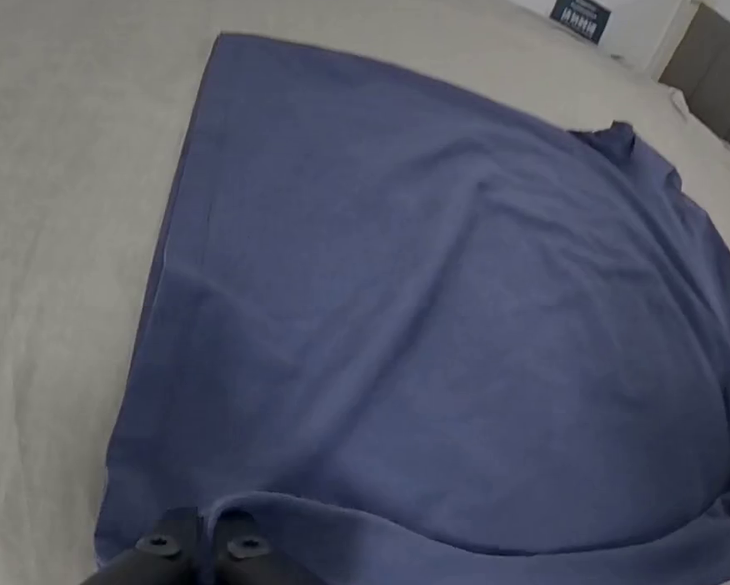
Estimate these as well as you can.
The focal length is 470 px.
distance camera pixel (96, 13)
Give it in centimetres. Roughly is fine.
35 cm

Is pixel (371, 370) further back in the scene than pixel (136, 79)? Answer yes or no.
No

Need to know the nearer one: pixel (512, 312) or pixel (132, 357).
Pixel (132, 357)

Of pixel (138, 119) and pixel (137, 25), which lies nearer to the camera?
Pixel (138, 119)

